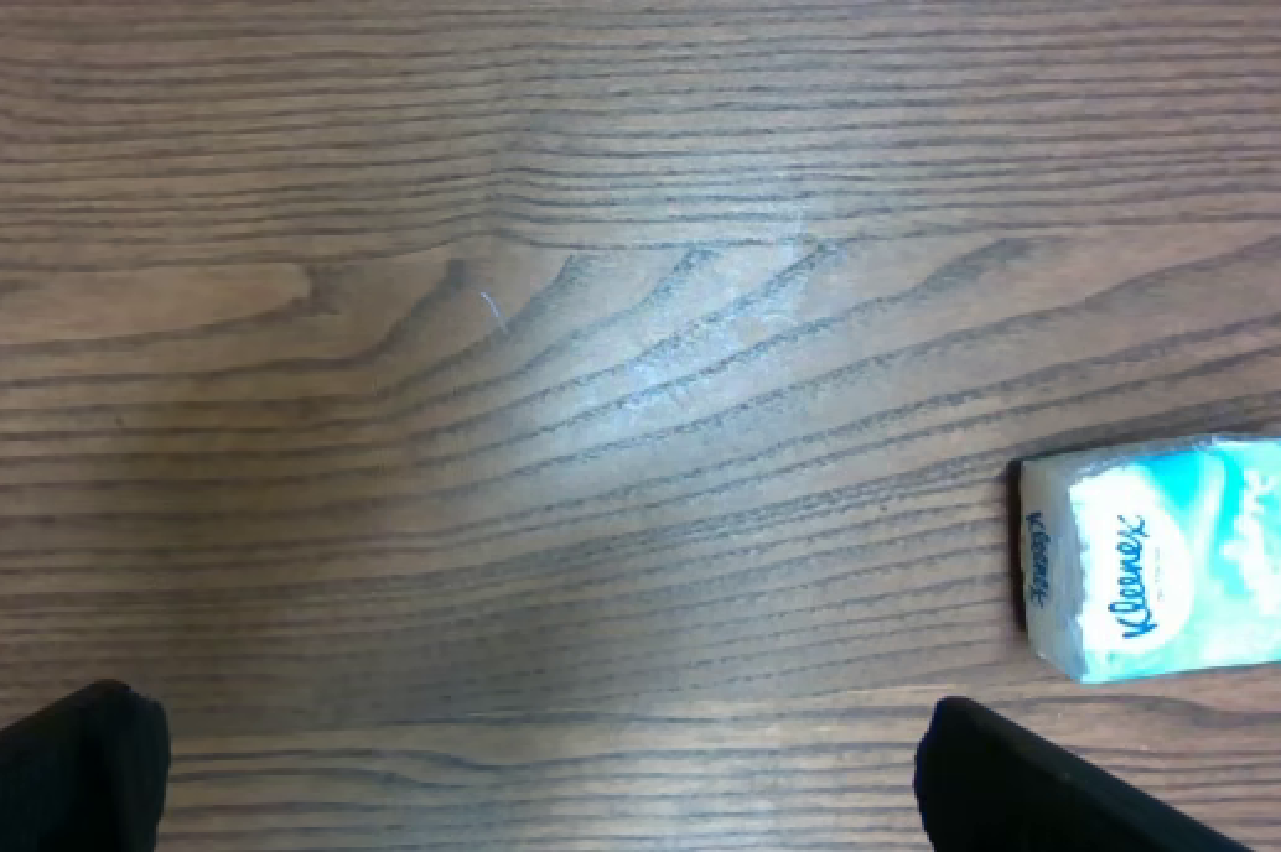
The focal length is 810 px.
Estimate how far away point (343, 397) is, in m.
0.21
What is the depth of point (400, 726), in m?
0.21
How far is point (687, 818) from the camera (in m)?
0.22
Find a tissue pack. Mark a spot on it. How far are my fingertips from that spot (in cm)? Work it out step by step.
Where the fingertips would meet: at (525, 731), depth: about 9.5 cm
Tissue pack: at (1170, 523), depth: about 18.5 cm
Ahead = object depth - fingertip depth = 18.5 - 9.5 = 9.0 cm
Right of the fingertips: about 14.9 cm
Down from the fingertips: about -1.6 cm
Distance = sqrt(ahead^2 + right^2 + down^2) = sqrt(9.0^2 + 14.9^2 + (-1.6)^2) = 17.5 cm
